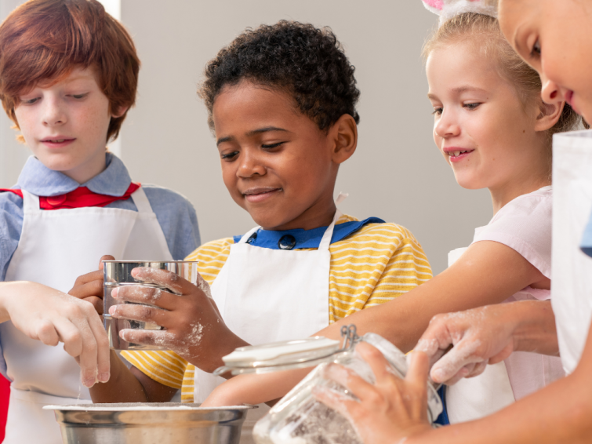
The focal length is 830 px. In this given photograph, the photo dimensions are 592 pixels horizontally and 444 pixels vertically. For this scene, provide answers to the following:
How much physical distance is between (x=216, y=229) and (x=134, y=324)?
1022 millimetres

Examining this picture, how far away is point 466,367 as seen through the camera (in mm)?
872

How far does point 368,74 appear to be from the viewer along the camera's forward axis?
7.29 ft

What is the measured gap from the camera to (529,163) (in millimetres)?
1185

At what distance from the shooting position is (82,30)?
1.36 meters

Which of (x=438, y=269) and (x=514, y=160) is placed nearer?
(x=514, y=160)

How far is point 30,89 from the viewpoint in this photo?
1.32 m

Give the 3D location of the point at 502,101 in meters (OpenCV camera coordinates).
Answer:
(0.29, -0.17, 1.17)

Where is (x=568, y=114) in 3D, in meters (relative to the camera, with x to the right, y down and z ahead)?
(0.39, -0.16, 1.21)

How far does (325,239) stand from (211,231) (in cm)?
75

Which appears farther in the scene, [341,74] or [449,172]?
[449,172]

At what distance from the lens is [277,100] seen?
1.26 metres

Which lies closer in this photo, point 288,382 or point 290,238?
point 288,382

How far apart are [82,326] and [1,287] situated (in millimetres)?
190

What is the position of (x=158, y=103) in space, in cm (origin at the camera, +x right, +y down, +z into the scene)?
(-33, -28, 200)

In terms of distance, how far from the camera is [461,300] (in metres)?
1.04

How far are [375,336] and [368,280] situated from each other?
0.43m

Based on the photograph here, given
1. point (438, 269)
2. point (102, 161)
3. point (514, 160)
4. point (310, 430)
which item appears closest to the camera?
point (310, 430)

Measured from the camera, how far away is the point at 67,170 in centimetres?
140

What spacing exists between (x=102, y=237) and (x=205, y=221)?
62 centimetres

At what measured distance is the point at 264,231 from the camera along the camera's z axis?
1354 millimetres

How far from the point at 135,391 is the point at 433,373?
61 cm

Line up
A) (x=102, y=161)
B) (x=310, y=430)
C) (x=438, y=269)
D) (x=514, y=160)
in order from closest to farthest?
(x=310, y=430) → (x=514, y=160) → (x=102, y=161) → (x=438, y=269)
